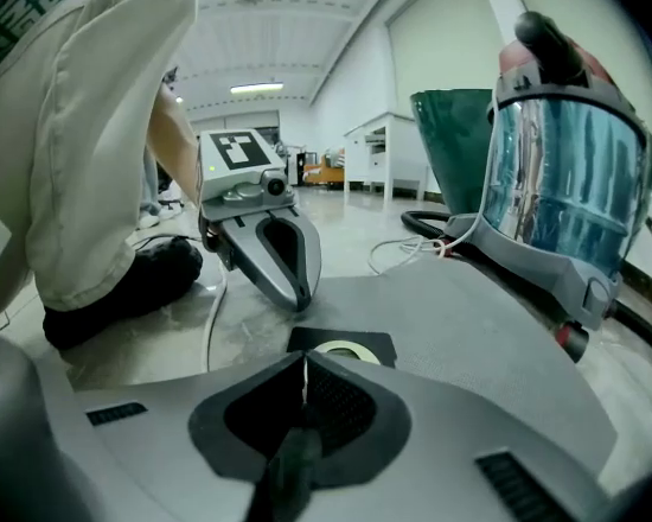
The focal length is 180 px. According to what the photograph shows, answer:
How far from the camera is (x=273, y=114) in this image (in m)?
4.499

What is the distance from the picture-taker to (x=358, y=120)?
8.065 ft

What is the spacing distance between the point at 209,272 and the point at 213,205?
185 mm

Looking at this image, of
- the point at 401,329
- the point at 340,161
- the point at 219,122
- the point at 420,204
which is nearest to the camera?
the point at 401,329

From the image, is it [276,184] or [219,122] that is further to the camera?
[219,122]

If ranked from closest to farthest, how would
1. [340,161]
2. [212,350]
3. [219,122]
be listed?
[212,350] → [340,161] → [219,122]

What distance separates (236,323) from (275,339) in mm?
54

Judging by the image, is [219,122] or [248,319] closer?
[248,319]

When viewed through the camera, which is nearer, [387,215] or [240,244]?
[240,244]

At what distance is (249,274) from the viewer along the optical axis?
153 mm

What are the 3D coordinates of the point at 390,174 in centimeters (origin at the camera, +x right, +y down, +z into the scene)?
(58.0, -75.6, 146.8)

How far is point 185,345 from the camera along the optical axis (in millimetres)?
140

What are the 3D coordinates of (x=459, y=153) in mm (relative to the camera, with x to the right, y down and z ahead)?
(594, -467, 629)

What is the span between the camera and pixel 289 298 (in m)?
0.141

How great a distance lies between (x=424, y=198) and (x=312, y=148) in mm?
4766

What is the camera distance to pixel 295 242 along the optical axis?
0.185m

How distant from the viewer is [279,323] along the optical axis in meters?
0.186

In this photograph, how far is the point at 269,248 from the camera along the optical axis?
0.514 ft

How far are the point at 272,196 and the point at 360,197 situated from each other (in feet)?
5.132

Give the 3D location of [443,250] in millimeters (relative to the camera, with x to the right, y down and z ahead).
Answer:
(224, -19, 312)

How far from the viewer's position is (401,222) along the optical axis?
0.667 metres

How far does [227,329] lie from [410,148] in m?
1.868

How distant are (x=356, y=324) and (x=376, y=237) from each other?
342 mm
